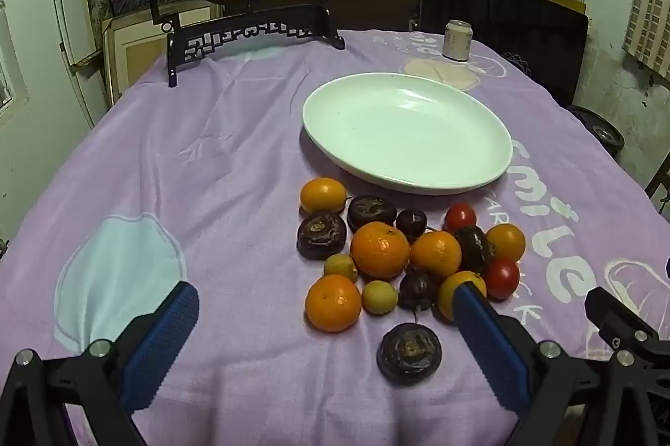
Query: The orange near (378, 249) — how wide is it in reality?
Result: 4.4 cm.
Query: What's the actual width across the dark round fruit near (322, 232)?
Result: 3.9 cm.
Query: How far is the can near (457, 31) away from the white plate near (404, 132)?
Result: 40.0 cm.
